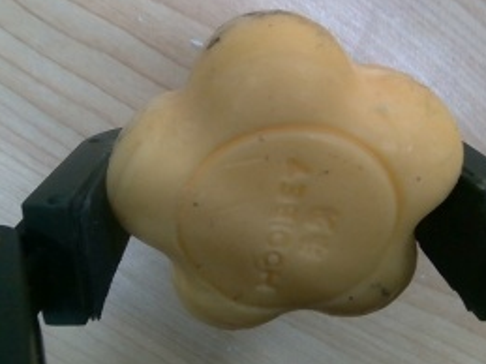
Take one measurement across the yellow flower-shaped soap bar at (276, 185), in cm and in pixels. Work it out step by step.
Physical size ≈ 5.0 cm
Endpoints: (202, 317), (349, 60)
Size in the image = √((349 - 202)² + (317 - 60)²) = 296 px
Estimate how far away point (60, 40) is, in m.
0.128
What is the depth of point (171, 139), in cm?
6.1
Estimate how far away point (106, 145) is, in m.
0.082
